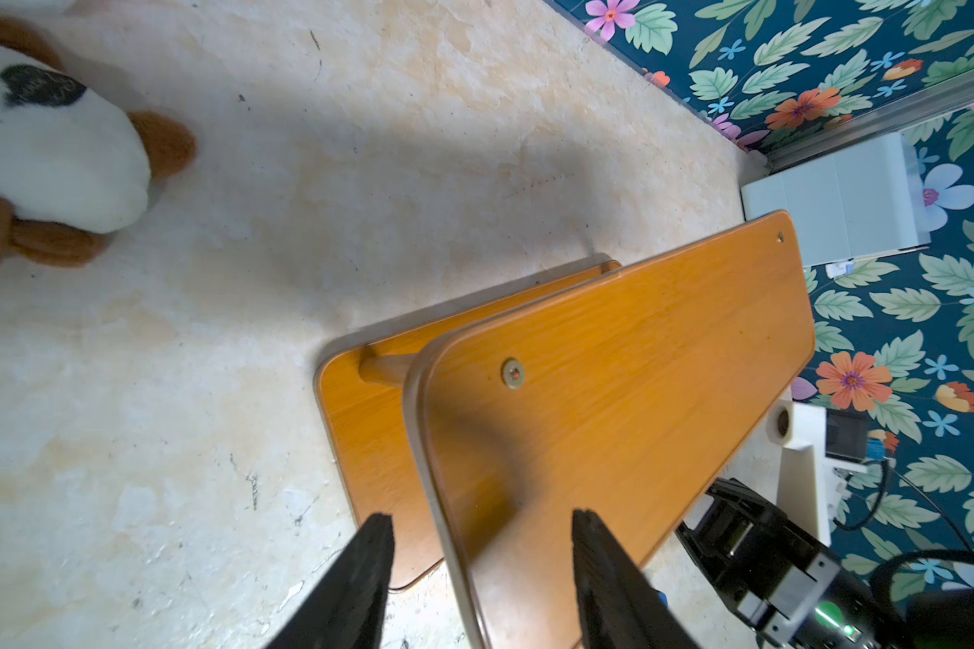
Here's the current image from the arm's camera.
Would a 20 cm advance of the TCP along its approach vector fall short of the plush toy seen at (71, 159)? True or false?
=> False.
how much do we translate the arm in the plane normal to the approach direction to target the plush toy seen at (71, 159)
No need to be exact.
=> That's 16 cm left and 8 cm up.
